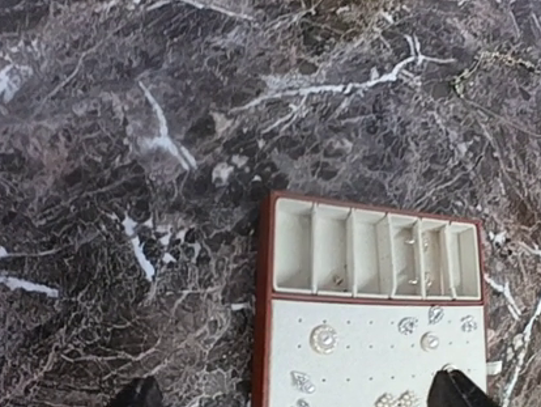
depth from camera for the spot at (x=502, y=258)
I need it in cm. Answer: 32.4
How far does the spot at (x=498, y=247) lie from the point of view of this shot? I need it in cm. Answer: 32.6
Estimate the real-world distance between the spot at (x=195, y=207) and the spot at (x=502, y=258). I need it in cm. Answer: 24.0
In this picture, how far from the camera is the spot at (x=0, y=141)? I need it in cm. Answer: 24.2
how far is the spot at (x=498, y=247) from the spot at (x=0, y=141) in real life
I need it in cm. Answer: 36.5
How far into the scene is the spot at (x=473, y=295), counting from the camera? I need it in cm. Answer: 27.8
Check whether the distance from the camera to the spot at (x=498, y=343) exceeds 69 centimetres. Answer: no
Depth reading at the spot at (x=195, y=207)? I need it in cm. Answer: 26.7
